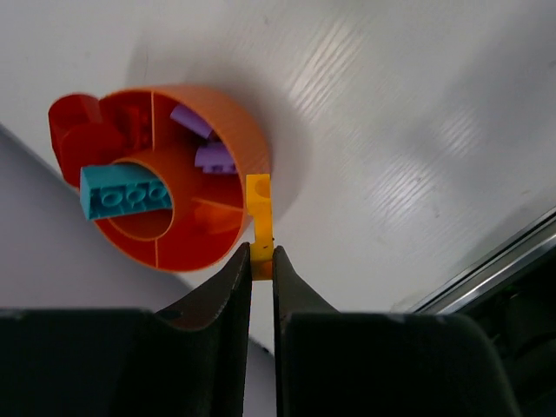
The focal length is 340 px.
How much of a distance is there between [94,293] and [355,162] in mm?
328

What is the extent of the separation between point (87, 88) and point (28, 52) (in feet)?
0.265

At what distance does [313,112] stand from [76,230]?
1.110 ft

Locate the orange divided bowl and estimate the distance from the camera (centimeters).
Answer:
(230, 117), 26.0 centimeters

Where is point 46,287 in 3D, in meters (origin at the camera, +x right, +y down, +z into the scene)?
(-0.251, 0.083, 0.367)

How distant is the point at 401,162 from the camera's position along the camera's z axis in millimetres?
285

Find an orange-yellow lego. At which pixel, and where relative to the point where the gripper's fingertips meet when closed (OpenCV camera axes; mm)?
(259, 204), offset (-1, -20, -15)

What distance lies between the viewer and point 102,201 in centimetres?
22.6

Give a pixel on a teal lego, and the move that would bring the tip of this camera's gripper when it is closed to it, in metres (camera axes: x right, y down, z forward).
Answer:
(126, 193), offset (-0.098, -0.030, 0.086)

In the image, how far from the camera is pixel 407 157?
0.282 m

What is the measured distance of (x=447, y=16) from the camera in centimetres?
23.7

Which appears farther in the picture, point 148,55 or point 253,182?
point 148,55

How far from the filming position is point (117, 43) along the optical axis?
1.072 ft

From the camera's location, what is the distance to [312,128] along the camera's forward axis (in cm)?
29.8

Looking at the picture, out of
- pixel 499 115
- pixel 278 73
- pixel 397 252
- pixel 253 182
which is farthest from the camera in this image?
pixel 397 252

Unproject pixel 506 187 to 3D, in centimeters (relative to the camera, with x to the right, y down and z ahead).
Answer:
(18.2, -1.9, 26.7)

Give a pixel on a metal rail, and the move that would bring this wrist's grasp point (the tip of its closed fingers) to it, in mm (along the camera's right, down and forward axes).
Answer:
(495, 261), offset (194, 26, 141)

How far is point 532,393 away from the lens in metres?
0.195

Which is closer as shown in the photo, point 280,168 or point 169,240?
point 169,240

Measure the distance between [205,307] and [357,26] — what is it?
253 mm

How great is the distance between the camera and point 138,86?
337mm
